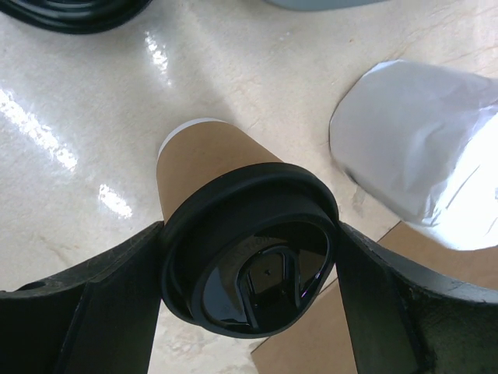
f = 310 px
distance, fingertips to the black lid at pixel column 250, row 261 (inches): 1.5
